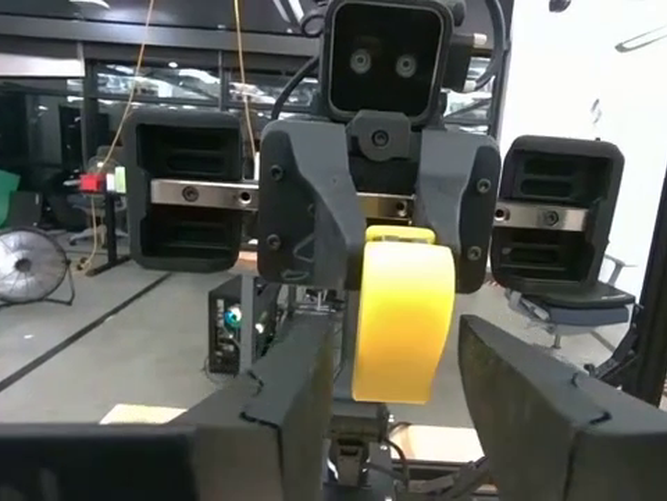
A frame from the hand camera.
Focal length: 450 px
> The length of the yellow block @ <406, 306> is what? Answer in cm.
approx. 4 cm
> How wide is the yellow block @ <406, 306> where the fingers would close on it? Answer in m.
approx. 0.02 m
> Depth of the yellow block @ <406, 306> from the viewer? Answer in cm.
approx. 9 cm
